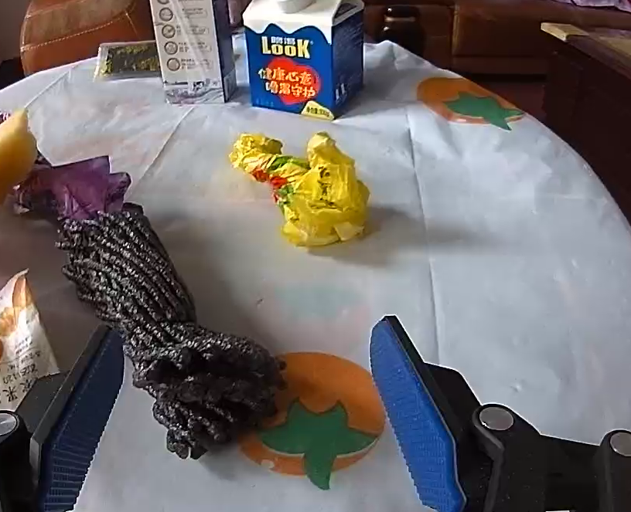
Camera-wise, the spot at <382, 336> or the spot at <107, 251>, which is closer? Answer in a sentence. Between the spot at <382, 336> and the spot at <107, 251>, the one that comes first in depth is the spot at <382, 336>.
Give the depth of the spot at <345, 280> relative to the camera. (Unit: mm) No need to be exact. Answer in a sentence. The image puts the spot at <345, 280> at a depth of 211 mm.
From the camera, how far is the spot at <468, 301>? (Unit: mm) No need to be exact. Answer in a sentence. The spot at <468, 301> appears at a camera distance of 196 mm.
Could you tell me how far apart the spot at <382, 336> and the spot at <468, 301> really are? (Unit: mm) No need to be exact. Answer in a sentence. The segment joining the spot at <382, 336> and the spot at <468, 301> has a length of 94 mm.
Work out whether the spot at <406, 53> or the spot at <316, 187> is the more distant one. Answer in a sentence. Out of the spot at <406, 53> and the spot at <316, 187>, the one further from the camera is the spot at <406, 53>.
